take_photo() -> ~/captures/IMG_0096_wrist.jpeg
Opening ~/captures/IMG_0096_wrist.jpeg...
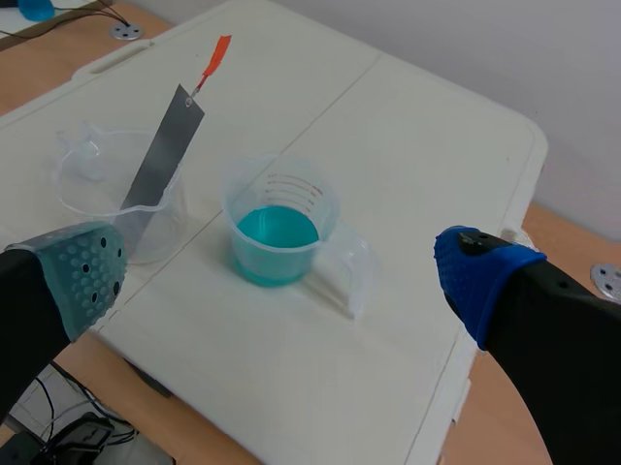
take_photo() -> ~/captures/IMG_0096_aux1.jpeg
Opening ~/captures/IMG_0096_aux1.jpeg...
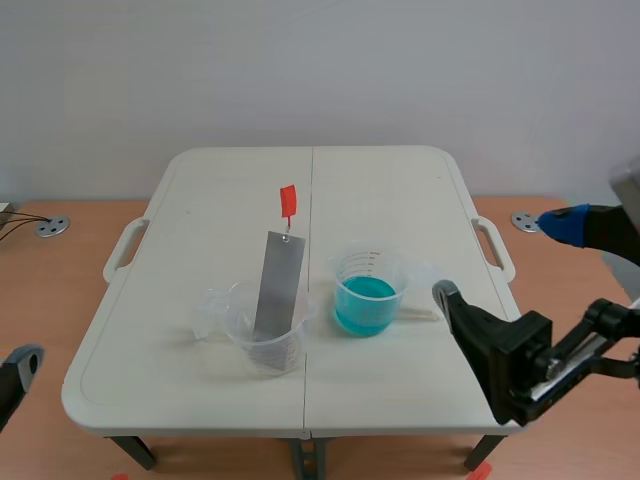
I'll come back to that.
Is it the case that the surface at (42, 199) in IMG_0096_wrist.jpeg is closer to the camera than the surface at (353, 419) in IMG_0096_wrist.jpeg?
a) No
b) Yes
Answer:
a
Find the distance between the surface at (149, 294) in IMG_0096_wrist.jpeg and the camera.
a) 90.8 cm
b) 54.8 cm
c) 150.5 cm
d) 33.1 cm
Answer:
d
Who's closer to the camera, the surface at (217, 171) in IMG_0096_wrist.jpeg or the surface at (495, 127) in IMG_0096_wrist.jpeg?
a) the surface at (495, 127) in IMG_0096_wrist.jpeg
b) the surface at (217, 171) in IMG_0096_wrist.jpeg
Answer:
b
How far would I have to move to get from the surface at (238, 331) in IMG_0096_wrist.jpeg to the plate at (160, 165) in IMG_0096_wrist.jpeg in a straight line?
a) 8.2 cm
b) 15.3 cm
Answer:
b
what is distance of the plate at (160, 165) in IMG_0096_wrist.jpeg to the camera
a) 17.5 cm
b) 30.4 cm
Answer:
b
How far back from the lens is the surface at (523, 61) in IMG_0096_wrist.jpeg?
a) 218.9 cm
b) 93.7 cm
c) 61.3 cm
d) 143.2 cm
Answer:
c
